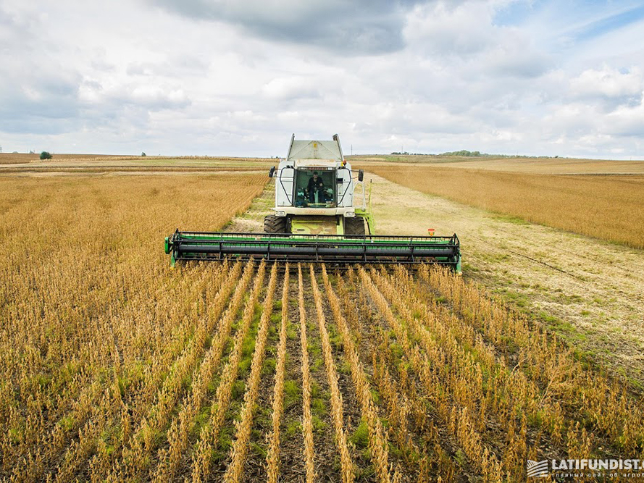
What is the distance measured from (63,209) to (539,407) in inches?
744

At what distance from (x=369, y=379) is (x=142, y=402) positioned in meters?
2.41

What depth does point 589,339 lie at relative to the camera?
5.68 metres

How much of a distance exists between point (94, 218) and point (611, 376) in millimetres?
15833

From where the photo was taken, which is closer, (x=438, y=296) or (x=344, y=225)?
(x=438, y=296)

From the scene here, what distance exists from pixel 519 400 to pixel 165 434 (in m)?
3.46

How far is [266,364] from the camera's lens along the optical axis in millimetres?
4662

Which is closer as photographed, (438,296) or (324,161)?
(438,296)

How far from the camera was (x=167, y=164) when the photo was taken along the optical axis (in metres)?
69.2

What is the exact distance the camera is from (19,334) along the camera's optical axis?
504 cm

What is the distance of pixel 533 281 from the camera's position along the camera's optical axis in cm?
861

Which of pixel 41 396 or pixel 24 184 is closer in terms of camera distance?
pixel 41 396

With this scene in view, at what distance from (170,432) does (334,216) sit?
7.32m

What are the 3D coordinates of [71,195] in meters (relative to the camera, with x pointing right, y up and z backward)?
(-15.14, 2.76, -23.33)

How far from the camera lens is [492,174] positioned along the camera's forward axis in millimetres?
47595

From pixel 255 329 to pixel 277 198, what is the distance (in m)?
4.80

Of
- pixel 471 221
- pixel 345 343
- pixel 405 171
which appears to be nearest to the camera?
pixel 345 343

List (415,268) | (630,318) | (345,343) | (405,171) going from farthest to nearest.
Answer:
(405,171)
(415,268)
(630,318)
(345,343)

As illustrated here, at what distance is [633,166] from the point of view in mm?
68196

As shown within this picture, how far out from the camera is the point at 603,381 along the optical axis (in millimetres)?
4440

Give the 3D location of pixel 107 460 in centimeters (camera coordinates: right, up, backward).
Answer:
(-173, -177, -312)

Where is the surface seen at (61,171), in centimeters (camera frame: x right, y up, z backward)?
(-3513, 947, -5201)

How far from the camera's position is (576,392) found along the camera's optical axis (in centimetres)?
424
